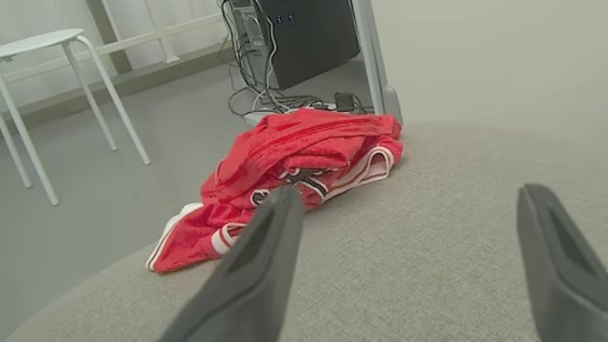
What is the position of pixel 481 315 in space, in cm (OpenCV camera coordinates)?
(9.4, 7.8, 27.3)

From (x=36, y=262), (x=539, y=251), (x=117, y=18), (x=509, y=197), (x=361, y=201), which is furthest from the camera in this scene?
(x=117, y=18)

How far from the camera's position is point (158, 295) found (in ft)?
1.348

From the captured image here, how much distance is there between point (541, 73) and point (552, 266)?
805mm

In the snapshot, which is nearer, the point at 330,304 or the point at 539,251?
the point at 539,251

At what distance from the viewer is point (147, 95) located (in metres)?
2.835

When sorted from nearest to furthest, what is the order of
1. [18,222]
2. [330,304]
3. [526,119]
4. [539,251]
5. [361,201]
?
[539,251]
[330,304]
[361,201]
[526,119]
[18,222]

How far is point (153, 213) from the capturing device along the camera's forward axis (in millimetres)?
1531

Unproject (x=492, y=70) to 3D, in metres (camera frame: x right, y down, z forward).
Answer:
(0.325, -0.174, 0.873)

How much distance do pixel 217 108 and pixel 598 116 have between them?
1751mm

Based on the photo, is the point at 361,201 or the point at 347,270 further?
the point at 361,201

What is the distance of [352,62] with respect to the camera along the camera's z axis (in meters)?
2.431

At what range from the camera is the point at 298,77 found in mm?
2293

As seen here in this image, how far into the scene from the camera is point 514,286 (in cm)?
28.4

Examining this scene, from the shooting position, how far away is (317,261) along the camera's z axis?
0.373m

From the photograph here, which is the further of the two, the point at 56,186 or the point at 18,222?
the point at 56,186

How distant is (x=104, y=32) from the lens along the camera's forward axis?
2.820m

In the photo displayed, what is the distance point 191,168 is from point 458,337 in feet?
5.080

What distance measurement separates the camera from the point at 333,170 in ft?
1.394

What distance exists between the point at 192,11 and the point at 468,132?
2.656 m

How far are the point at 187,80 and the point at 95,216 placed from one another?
56.11 inches

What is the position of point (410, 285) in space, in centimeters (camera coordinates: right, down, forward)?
(6.4, 6.9, 31.4)

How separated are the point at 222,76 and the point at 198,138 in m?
0.852
